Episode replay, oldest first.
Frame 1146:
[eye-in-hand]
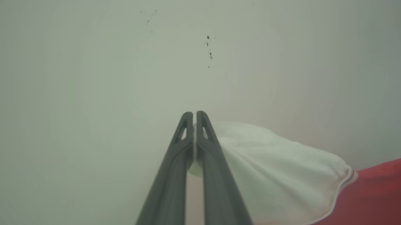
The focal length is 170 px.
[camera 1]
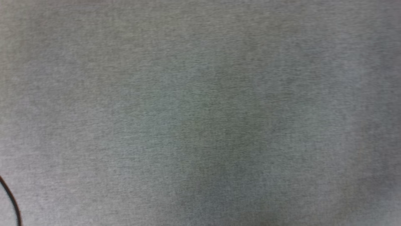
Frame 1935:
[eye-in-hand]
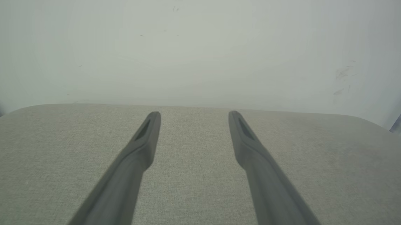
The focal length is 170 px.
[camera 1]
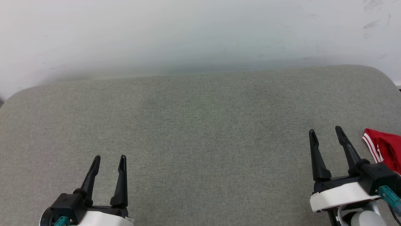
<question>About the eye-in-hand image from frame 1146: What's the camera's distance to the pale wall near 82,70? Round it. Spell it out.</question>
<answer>Thirty-two centimetres</answer>
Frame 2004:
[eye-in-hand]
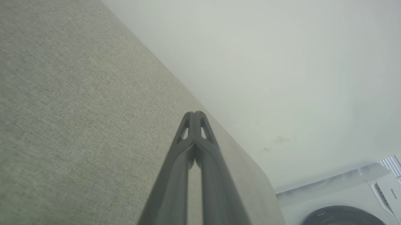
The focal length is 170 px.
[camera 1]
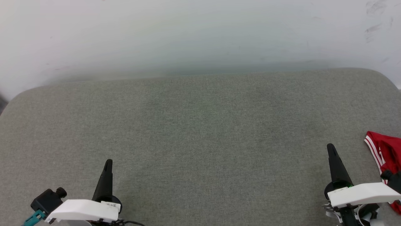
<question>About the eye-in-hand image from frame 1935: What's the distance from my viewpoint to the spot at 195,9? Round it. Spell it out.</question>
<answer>Fifty-four centimetres</answer>
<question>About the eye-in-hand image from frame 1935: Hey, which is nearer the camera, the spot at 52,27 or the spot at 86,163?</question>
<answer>The spot at 86,163</answer>
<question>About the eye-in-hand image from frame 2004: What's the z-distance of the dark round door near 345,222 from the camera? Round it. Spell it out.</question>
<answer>Ninety-five centimetres</answer>
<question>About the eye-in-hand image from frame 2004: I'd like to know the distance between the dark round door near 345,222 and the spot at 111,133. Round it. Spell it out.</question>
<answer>One hundred thirty-three centimetres</answer>
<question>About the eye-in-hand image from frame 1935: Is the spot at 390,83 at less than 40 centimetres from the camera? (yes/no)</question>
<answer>No</answer>
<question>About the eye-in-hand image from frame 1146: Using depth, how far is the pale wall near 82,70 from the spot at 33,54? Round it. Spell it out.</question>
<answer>Nine centimetres</answer>
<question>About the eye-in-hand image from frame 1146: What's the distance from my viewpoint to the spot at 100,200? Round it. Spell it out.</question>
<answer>Twenty-nine centimetres</answer>
